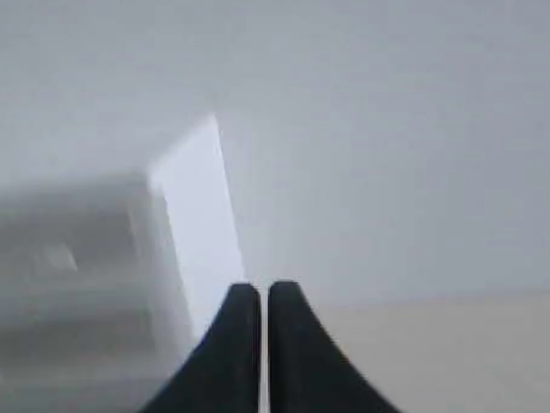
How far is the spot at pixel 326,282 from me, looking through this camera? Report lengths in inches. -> 27.8
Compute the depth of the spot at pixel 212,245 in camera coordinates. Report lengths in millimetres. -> 591
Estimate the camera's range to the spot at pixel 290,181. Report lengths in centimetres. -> 67.3
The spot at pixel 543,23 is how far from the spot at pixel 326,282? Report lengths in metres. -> 0.362
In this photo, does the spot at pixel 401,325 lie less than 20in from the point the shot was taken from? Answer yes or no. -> no
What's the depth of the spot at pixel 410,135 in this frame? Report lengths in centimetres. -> 64.5
